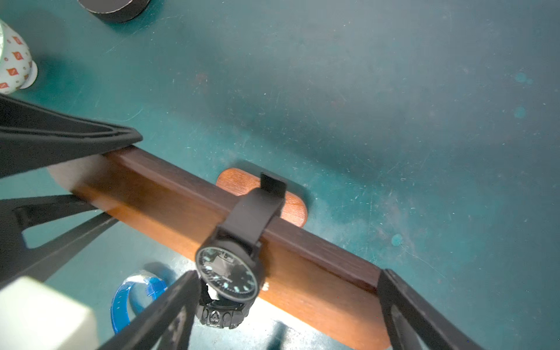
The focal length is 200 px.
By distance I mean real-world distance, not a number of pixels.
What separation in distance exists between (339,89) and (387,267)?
0.232 meters

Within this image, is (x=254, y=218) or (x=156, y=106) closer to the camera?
(x=254, y=218)

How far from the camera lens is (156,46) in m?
0.314

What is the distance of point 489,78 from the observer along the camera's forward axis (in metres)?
0.262

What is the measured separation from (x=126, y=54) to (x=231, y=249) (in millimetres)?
381

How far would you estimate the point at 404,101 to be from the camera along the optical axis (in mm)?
270

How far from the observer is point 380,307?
10.0cm

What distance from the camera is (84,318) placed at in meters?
0.059

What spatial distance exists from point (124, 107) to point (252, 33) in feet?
0.750

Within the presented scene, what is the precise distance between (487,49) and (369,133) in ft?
0.627

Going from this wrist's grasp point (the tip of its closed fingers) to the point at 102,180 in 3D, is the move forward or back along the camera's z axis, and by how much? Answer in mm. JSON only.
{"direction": "forward", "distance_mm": 32}

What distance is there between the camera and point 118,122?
306 millimetres

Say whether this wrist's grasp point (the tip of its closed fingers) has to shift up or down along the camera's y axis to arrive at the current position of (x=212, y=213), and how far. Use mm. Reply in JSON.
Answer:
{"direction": "up", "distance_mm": 27}

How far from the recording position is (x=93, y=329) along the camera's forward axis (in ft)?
0.202

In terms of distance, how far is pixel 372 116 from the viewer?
10.70 inches

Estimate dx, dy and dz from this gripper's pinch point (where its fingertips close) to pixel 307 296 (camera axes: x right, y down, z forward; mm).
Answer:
(11, 16, 16)

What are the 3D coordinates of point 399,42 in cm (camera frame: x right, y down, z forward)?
(16.0, -16.9, 27.8)

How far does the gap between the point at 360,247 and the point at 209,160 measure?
23.8 centimetres

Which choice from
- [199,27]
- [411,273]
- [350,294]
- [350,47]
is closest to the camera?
[350,294]

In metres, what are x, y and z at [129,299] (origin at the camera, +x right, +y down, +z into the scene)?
(-0.221, 0.169, 0.276)

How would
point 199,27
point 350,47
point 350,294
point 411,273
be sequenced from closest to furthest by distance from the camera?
point 350,294, point 411,273, point 350,47, point 199,27

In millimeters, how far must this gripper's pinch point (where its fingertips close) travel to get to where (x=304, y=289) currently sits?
20

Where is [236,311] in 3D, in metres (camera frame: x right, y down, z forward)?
(-0.056, 0.148, 0.221)

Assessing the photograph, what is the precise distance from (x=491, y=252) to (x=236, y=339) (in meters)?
0.342

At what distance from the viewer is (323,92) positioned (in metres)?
0.281

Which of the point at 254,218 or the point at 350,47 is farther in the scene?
the point at 350,47
